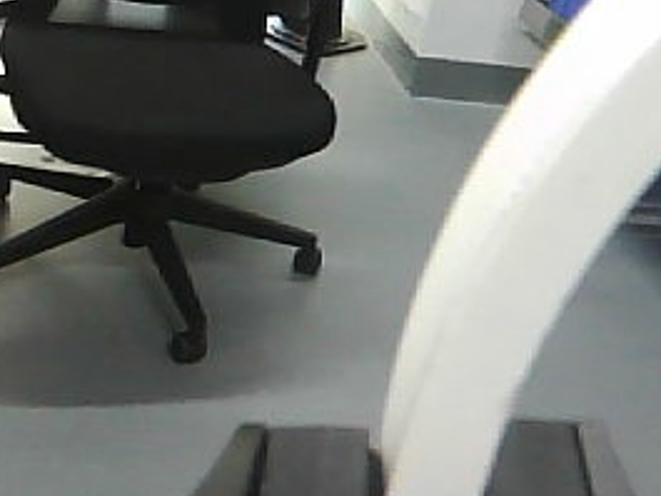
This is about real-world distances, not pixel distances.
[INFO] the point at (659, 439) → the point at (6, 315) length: 42.1 in.
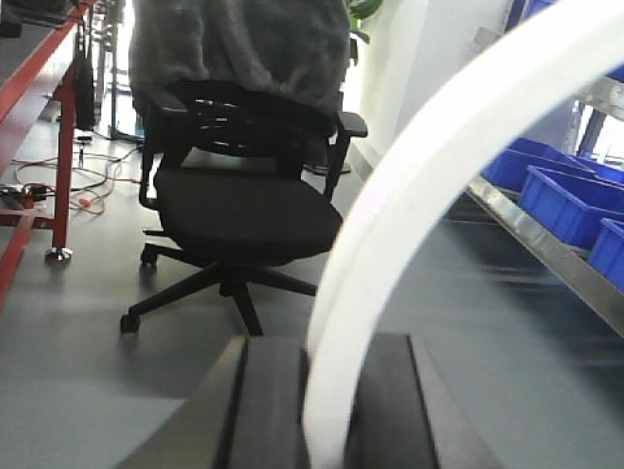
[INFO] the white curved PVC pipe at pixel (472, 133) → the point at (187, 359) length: 68.9 in.
